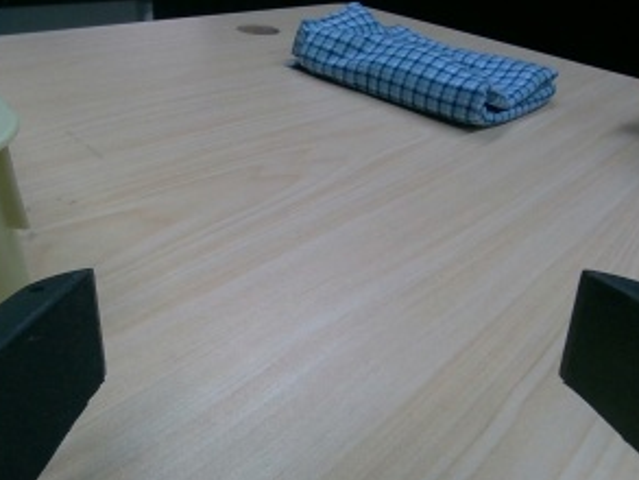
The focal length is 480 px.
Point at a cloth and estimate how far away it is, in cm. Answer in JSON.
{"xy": [426, 66], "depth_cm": 35.3}
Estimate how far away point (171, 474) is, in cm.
12.9
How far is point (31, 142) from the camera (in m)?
0.278
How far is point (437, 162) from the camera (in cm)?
29.7
